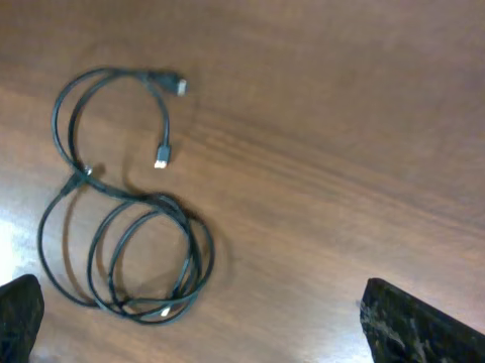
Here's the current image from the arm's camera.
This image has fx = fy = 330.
How far across, left or right, is the plug at 162,161 from the jaws?
[A] left by 2 in [B] right by 2 in
Answer: A
How far forward until the jaws are level with the plug at 162,161?
[A] 6 in [B] 11 in
Answer: B
